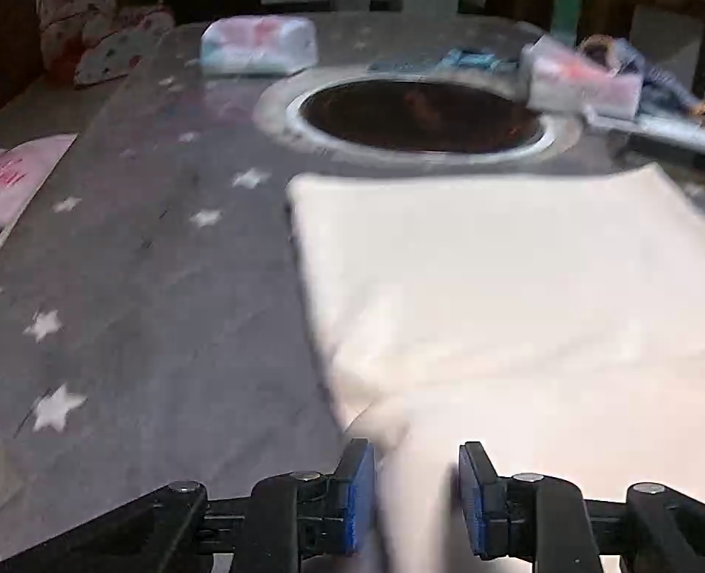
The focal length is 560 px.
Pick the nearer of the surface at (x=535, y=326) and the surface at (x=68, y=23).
the surface at (x=535, y=326)

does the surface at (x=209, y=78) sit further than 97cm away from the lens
no

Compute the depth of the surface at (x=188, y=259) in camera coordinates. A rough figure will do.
31cm

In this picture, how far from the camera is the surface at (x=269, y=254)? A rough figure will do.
31cm

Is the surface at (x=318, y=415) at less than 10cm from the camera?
no

